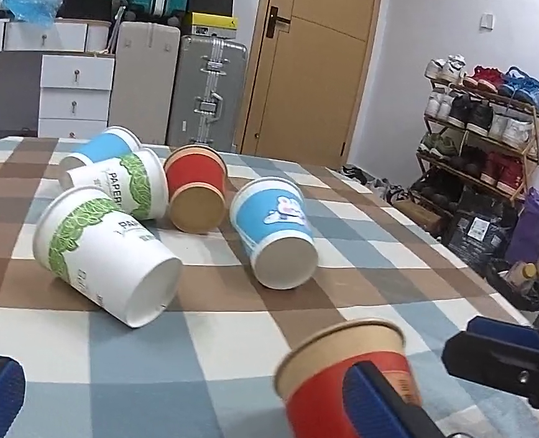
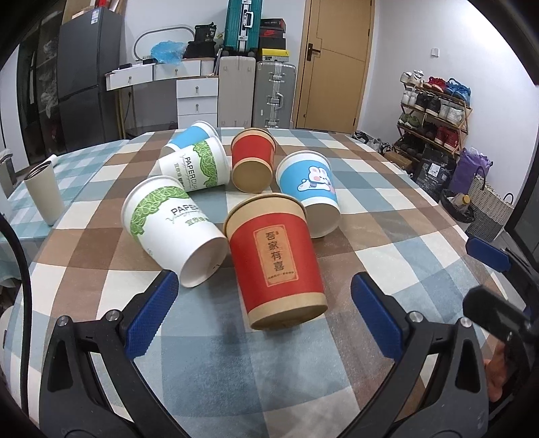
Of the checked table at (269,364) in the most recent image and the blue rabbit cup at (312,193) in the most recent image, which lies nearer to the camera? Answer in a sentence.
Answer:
The checked table at (269,364) in the most recent image and the blue rabbit cup at (312,193) in the most recent image differ in depth, and the closer of them is the checked table.
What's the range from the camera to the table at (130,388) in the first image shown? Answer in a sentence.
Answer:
The camera sees the table at (130,388) in the first image shown at a depth of 19 centimetres.
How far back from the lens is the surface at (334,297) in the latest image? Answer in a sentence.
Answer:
The surface at (334,297) in the latest image has a depth from the camera of 18 centimetres.
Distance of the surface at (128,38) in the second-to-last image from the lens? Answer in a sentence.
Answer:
Seen from the camera, the surface at (128,38) in the second-to-last image lies at a depth of 169 centimetres.
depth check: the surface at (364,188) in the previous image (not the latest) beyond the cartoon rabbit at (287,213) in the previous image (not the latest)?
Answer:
Yep.
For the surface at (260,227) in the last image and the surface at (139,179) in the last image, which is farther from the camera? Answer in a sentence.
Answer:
When the surface at (260,227) in the last image and the surface at (139,179) in the last image are compared by camera distance, the farther is the surface at (139,179) in the last image.
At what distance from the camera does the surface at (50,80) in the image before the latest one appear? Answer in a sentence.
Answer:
The z-distance from the camera to the surface at (50,80) in the image before the latest one is 159 centimetres.
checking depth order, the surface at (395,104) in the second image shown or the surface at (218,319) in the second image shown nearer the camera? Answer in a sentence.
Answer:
From the camera's viewpoint, the closer of the surface at (395,104) in the second image shown and the surface at (218,319) in the second image shown is the surface at (218,319) in the second image shown.
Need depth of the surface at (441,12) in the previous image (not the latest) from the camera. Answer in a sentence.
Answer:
The distance from the camera to the surface at (441,12) in the previous image (not the latest) comes out to 254 centimetres.
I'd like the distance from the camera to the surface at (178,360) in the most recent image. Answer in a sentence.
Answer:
The z-distance from the camera to the surface at (178,360) in the most recent image is 12 centimetres.
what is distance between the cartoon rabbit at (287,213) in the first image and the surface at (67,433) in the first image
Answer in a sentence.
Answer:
The 3D distance between the cartoon rabbit at (287,213) in the first image and the surface at (67,433) in the first image comes to 25 centimetres.
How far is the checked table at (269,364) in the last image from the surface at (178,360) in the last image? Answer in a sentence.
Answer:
The segment joining the checked table at (269,364) in the last image and the surface at (178,360) in the last image has a length of 7 centimetres.
